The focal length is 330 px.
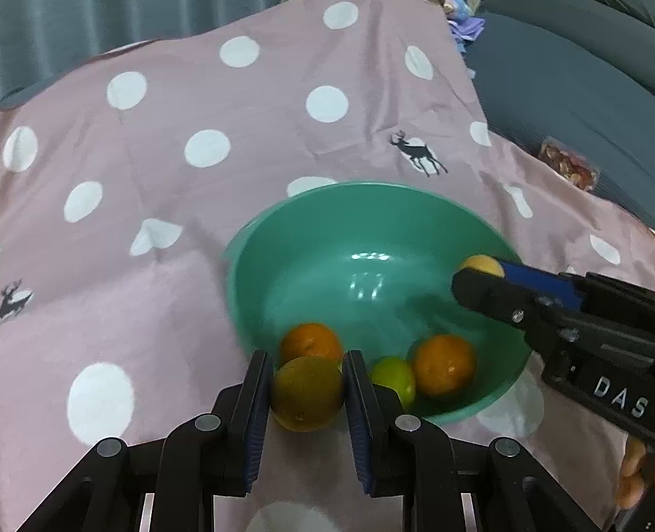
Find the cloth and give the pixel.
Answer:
(203, 83)

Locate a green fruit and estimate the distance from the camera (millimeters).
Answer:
[393,378], 199 millimeters

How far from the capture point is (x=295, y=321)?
260 mm

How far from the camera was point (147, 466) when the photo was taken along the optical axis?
0.199ft

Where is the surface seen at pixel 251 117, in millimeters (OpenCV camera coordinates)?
(-116, -231, 470)

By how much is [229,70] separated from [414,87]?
12.06 inches

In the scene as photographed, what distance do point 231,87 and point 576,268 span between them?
0.571 m

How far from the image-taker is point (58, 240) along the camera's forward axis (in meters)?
0.329

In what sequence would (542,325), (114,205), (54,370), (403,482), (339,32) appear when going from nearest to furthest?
(403,482) < (542,325) < (54,370) < (114,205) < (339,32)

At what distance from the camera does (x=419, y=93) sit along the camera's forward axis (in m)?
0.494

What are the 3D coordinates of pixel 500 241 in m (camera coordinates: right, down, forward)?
(0.134, -0.020, 0.232)

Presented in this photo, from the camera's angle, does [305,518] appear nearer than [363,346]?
Yes

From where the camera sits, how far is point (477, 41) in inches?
23.20

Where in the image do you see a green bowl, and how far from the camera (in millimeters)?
(253,250), 230 millimeters

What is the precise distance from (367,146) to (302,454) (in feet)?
1.409

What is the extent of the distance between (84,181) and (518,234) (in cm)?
60.0

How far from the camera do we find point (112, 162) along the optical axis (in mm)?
396

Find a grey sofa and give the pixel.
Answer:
[608,40]

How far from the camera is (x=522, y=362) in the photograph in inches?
6.16

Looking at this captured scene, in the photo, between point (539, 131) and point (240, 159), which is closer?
point (240, 159)

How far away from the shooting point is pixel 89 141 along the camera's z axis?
38.5 centimetres

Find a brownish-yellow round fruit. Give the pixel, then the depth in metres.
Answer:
(308, 394), 0.102 metres
